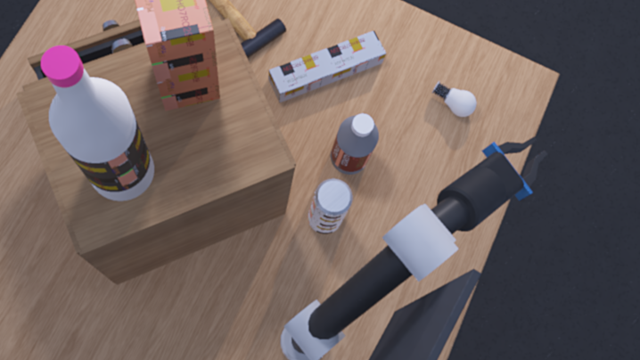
Need depth of the can at (329, 206) from the camera.
approximately 1.006 meters

Find the distance between the box at (178, 39) and the camera.
approximately 0.735 meters

I need to know: is the bulb at (456, 100) nearer the camera than the surface at (597, 290) is? Answer yes or no.
yes

